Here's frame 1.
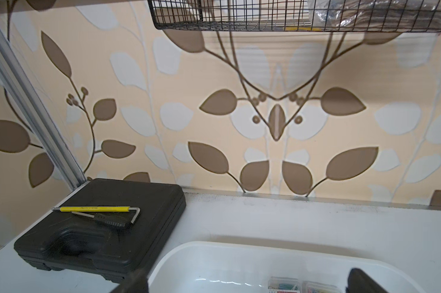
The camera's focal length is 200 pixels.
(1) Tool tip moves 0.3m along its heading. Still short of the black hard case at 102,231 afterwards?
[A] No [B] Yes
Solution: A
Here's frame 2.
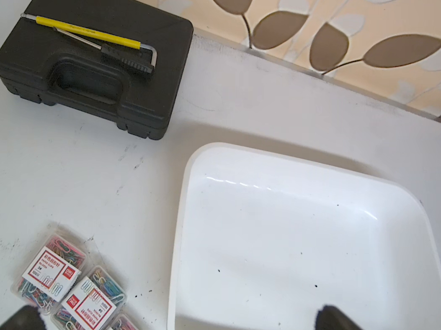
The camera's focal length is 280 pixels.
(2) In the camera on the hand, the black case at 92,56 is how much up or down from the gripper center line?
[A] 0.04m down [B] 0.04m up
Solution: B
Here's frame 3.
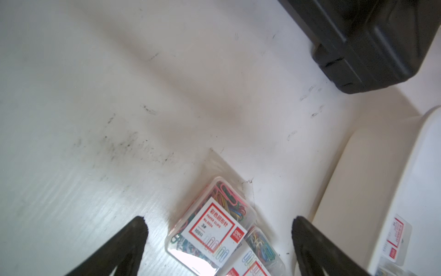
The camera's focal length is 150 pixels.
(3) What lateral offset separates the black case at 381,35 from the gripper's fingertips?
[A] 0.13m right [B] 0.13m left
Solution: A
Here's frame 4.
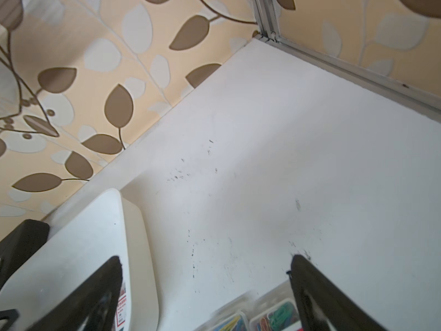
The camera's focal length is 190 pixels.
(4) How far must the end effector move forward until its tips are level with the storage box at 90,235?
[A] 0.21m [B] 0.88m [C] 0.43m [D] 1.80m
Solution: A
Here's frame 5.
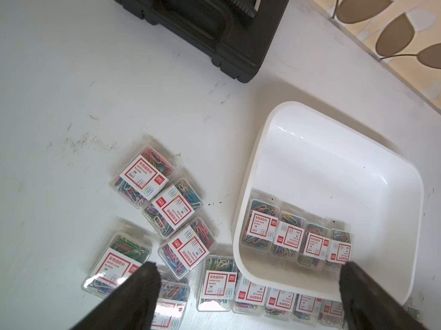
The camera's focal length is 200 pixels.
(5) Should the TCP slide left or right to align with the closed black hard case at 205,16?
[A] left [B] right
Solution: A
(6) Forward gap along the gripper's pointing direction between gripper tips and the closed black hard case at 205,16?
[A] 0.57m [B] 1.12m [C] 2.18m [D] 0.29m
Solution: D
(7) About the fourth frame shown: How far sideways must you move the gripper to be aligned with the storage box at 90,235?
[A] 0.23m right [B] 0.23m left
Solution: B
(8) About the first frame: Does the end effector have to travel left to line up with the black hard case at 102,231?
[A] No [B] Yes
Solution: B
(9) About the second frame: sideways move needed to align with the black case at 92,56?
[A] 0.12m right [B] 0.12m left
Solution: B
